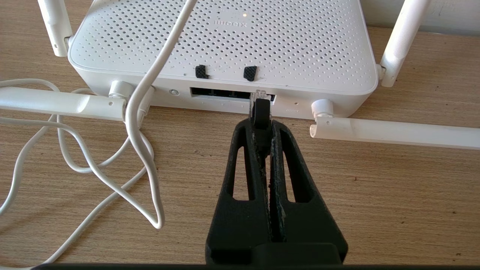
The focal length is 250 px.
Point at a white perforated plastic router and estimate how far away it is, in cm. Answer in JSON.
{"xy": [299, 38], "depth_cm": 19.3}
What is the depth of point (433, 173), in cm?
19.0
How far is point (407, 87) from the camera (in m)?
0.23
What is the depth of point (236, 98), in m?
0.19
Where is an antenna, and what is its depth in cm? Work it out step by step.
Pixel: (399, 51)
Edges: (390, 36), (410, 45)
Size in pixels = √((410 − 390)² + (45 − 36)²) = 22 px
Physical size ≈ 1.6 cm
Distance = focal length × physical size ÷ size in pixels = 250 × 1.6 ÷ 22 = 18.2 cm
